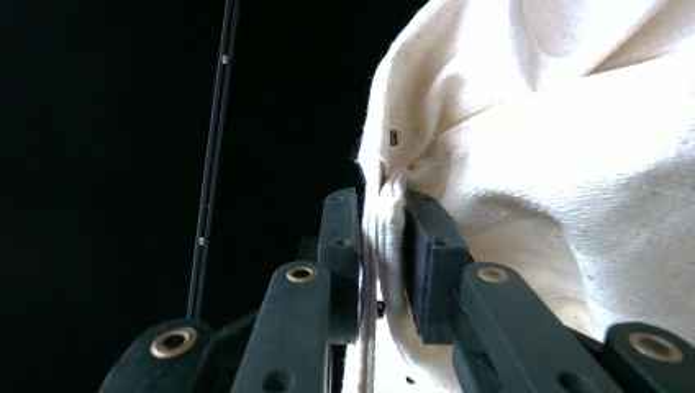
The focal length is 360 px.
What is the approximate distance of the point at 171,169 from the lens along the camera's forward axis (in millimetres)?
1022

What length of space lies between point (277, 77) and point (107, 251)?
70.6cm

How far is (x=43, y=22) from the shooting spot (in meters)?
0.891

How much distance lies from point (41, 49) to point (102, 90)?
157 mm

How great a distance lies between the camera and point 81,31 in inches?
36.05

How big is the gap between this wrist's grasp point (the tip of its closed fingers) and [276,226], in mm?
1059

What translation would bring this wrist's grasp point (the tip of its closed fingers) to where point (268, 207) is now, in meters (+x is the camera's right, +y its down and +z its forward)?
(-0.255, 0.022, 1.011)

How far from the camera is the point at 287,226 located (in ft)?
3.786

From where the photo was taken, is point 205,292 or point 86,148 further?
point 205,292

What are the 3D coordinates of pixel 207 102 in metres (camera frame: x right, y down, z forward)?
(-0.399, -0.274, 1.020)

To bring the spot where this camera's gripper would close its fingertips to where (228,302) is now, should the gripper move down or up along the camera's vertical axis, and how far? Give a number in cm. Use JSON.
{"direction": "down", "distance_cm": 32.5}

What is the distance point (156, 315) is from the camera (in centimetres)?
107.4

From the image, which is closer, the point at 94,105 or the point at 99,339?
the point at 94,105

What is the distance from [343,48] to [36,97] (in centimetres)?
84.4

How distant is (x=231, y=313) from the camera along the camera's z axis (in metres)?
1.139

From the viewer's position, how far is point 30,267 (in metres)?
0.964

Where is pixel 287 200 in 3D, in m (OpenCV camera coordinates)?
(-0.187, 0.010, 1.140)

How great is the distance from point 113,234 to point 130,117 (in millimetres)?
338

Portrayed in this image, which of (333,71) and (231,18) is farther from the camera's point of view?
(333,71)

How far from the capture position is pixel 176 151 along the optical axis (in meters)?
1.018

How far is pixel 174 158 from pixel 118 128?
160 millimetres

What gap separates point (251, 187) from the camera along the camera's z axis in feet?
3.600

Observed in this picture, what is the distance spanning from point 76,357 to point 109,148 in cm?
62.3

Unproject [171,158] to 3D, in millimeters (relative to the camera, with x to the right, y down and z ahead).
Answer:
(-502, -114, 1017)
